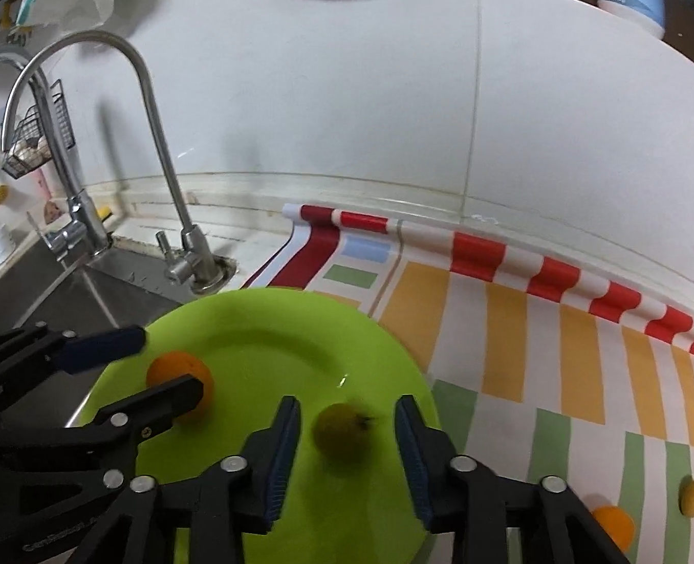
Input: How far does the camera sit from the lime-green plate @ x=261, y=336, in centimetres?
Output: That's 20.2 centimetres.
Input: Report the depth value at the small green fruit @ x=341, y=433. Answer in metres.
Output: Its depth is about 0.136 metres.
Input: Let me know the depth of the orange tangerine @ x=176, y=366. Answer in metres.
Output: The orange tangerine @ x=176, y=366 sits about 0.150 metres away.
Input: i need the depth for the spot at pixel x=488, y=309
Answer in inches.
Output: 8.8 inches from the camera.
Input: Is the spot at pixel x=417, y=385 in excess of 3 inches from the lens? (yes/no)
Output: Yes.
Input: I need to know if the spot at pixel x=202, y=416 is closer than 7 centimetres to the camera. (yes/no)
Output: No.
